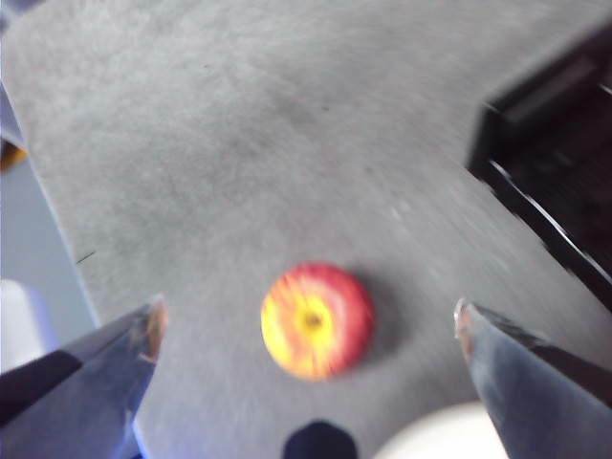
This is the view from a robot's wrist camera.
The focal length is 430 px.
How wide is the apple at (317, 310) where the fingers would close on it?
about 6.5 cm
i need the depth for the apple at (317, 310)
about 24.8 cm
